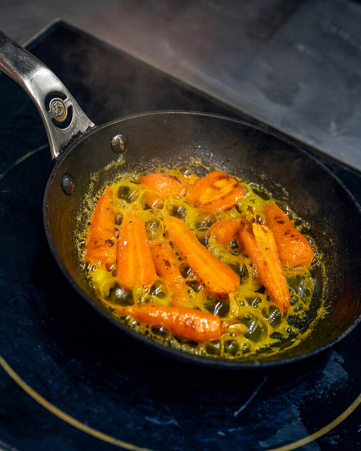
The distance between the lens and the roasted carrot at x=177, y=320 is 440 millimeters.
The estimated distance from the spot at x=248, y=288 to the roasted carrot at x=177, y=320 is 82 millimeters.
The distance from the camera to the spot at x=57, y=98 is 492 millimeters.
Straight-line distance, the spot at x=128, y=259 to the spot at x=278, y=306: 128 millimeters.
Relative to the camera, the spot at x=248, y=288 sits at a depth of 493 millimeters.
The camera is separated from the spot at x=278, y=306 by 480 millimeters.
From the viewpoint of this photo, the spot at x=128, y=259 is 478 millimeters away.
